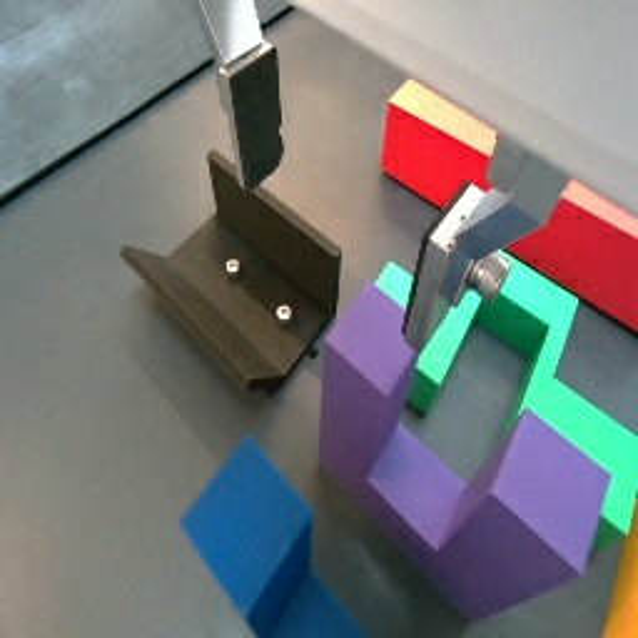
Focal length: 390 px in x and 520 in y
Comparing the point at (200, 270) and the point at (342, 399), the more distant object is the point at (200, 270).
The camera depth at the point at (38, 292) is 286 millimeters.
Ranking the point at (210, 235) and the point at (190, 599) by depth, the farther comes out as the point at (210, 235).
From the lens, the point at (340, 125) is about 382 millimeters away.
